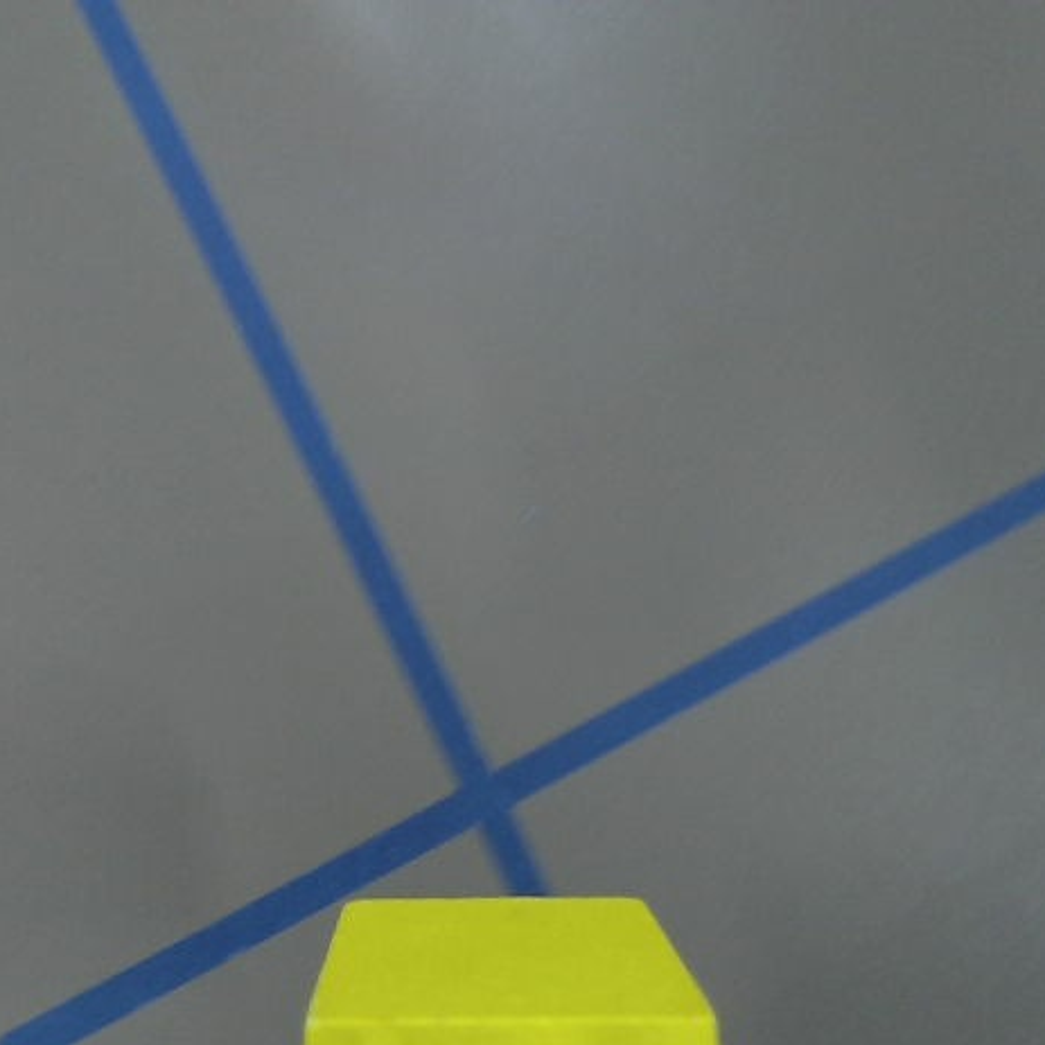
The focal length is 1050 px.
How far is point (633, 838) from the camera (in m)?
0.28
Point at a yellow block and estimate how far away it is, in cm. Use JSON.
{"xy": [438, 991], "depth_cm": 13.6}
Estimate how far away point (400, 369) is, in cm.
28.7
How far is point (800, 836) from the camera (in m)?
0.28
